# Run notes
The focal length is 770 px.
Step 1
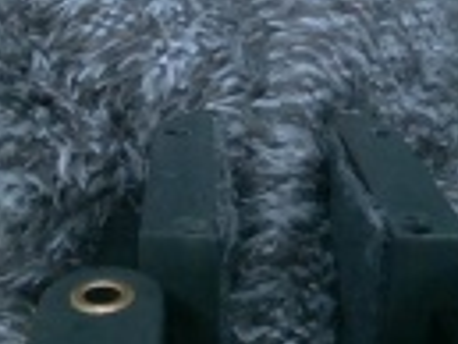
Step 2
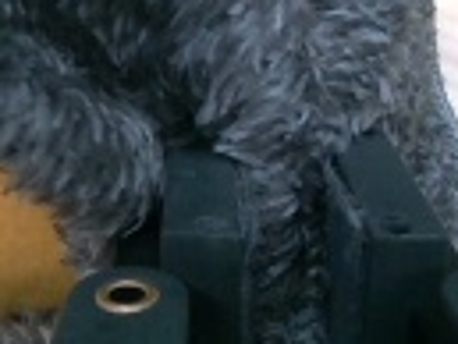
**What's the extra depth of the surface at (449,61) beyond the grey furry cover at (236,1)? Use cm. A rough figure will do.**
11 centimetres

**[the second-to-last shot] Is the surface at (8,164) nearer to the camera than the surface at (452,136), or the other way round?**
the surface at (8,164)

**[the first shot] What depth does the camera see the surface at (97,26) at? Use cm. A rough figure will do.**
10 centimetres

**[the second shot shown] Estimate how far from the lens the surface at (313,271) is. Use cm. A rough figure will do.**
9 centimetres

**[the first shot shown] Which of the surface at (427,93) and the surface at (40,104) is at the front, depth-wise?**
the surface at (40,104)

